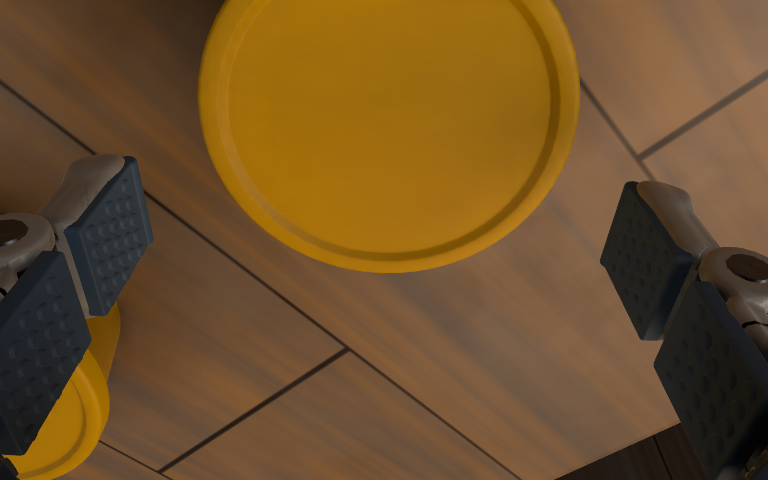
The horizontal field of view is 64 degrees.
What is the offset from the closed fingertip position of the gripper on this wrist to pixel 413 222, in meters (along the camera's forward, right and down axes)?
(0.030, 0.009, 0.002)

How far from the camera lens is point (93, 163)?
12.5cm

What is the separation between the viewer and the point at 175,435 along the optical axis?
0.304 meters

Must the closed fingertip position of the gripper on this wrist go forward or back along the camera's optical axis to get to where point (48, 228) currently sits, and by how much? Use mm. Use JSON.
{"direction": "back", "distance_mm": 32}

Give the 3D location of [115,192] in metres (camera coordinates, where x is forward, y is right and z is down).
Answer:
(0.123, -0.054, -0.010)

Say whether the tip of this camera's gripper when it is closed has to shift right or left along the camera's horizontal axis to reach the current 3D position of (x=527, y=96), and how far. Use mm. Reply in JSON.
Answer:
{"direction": "right", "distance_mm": 36}

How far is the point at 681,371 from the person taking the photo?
108 mm

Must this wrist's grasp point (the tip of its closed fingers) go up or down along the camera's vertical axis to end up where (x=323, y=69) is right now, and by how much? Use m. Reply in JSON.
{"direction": "up", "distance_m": 0.033}

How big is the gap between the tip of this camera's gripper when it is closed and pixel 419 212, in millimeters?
30

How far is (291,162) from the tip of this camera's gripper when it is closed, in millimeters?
33

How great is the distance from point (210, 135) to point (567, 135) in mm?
90

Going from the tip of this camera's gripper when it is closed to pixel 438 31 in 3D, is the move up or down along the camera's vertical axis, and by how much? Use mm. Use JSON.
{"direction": "up", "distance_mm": 41}

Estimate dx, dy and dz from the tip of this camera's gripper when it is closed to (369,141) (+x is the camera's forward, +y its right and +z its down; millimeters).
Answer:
(16, -3, -18)

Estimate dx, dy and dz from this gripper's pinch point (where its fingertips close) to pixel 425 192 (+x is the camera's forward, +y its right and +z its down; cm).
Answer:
(2.5, 1.2, -0.6)

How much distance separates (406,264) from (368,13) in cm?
7.1

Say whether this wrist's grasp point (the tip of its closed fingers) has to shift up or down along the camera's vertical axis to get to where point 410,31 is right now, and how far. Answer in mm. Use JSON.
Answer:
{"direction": "up", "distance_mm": 41}

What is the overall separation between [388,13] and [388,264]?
0.070 metres

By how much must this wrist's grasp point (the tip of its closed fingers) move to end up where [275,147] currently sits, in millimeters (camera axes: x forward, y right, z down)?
(17, -27, -17)

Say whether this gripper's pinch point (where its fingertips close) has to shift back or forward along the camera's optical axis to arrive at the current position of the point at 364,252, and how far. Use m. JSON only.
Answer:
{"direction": "forward", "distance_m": 0.036}

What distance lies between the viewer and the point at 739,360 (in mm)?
92
